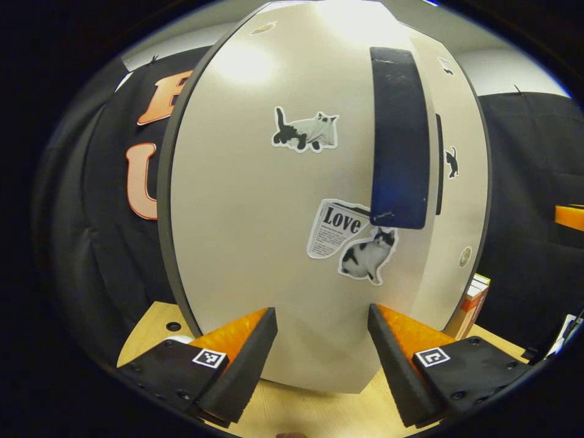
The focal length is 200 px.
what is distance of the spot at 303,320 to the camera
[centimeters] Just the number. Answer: 14.9
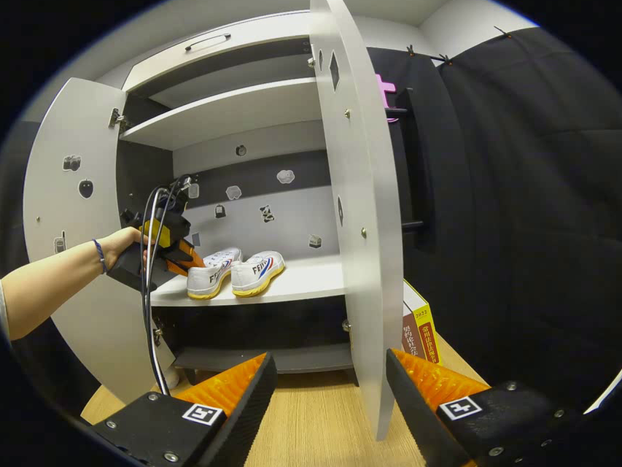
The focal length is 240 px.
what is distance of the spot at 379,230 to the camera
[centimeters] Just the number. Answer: 12.8
